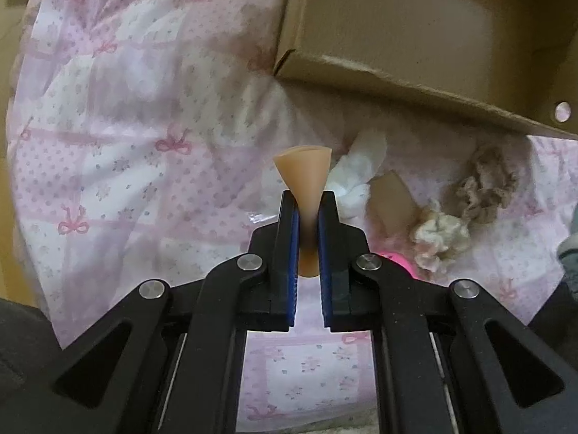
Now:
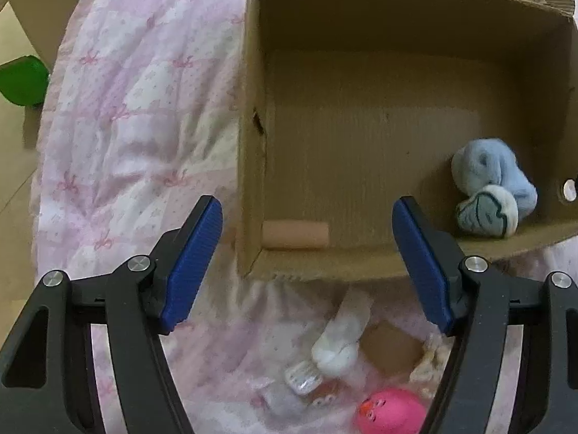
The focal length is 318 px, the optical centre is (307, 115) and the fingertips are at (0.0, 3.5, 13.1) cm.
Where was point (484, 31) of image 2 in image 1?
out of view
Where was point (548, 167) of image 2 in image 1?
[546, 82]
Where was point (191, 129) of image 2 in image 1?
out of view
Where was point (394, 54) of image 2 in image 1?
out of view
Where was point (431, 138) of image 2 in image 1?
[450, 18]
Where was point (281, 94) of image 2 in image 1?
out of view
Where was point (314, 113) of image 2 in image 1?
out of view
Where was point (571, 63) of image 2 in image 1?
out of view
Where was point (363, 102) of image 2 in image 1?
out of view
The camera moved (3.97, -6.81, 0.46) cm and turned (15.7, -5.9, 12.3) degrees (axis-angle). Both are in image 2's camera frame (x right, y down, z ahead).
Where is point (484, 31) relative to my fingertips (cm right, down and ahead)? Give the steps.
Same point in image 1: out of view, so can't triangulate
Depth by eye ≈ 24.5 cm
Right of the camera ≈ 15.8 cm
Down from the camera ≈ -7.6 cm
Offset = (right, down, depth) - fingertips = (15.8, -7.6, 24.5) - (0.0, 3.5, 13.1) = (15.8, -11.1, 11.4) cm
Would closing now pinch that exact spot? no
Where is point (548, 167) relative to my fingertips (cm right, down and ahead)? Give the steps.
Same point in image 1: (546, 82)
Lens distortion: too large to triangulate
Depth by eye ≈ 24.4 cm
Right of the camera ≈ 23.9 cm
Down from the camera ≈ 5.1 cm
Offset = (right, down, depth) - fingertips = (23.9, 5.1, 24.4) - (0.0, 3.5, 13.1) = (23.9, 1.6, 11.3) cm
Would closing now pinch that exact spot? no
